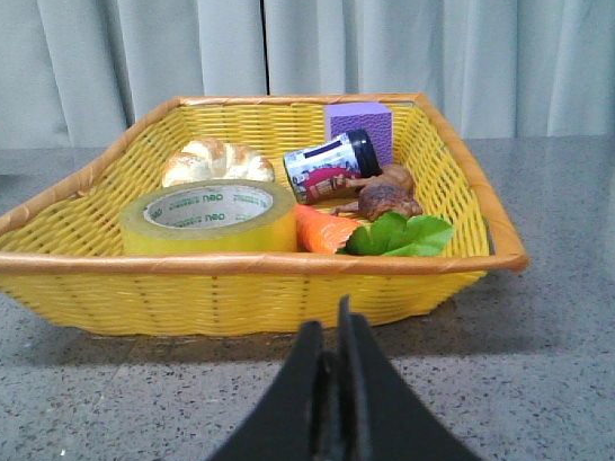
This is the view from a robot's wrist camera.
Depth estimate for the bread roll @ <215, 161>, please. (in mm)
495 mm.

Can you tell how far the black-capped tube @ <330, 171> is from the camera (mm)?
472 mm.

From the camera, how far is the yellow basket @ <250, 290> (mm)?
288 mm.

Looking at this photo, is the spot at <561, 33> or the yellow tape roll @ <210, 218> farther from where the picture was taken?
The spot at <561, 33>.

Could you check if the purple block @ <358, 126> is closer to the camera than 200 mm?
No.

